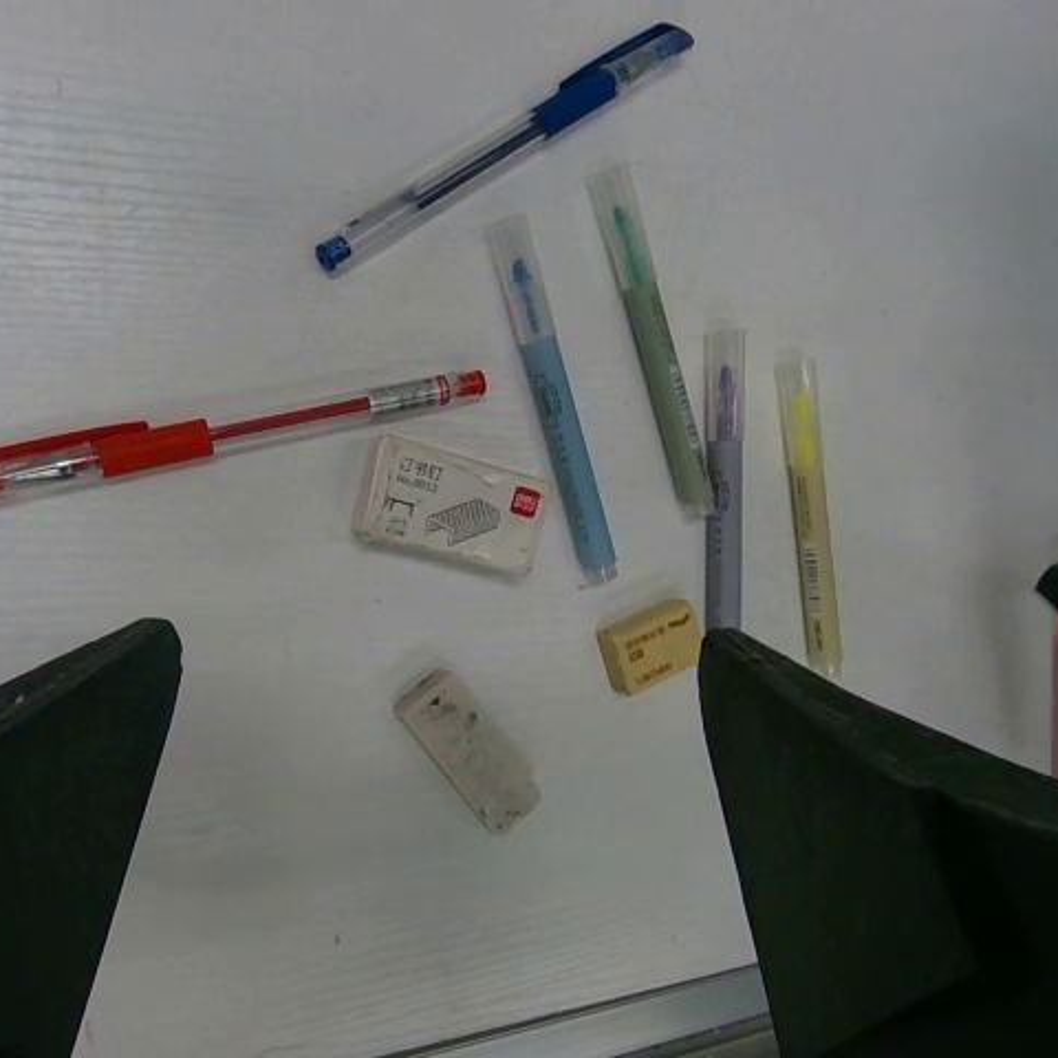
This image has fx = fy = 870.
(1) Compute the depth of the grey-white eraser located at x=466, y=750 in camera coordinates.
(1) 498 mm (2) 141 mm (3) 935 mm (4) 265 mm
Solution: 4
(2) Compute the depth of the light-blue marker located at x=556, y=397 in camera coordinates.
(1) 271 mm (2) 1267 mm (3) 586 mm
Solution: 1
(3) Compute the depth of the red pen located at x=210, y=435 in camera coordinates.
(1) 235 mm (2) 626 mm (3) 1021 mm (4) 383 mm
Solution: 1
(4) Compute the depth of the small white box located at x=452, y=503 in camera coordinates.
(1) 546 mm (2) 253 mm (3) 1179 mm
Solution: 2
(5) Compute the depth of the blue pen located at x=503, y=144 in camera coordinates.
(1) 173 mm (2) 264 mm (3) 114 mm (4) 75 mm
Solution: 2
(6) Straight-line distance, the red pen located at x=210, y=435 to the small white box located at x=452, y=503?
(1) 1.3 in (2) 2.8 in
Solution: 2
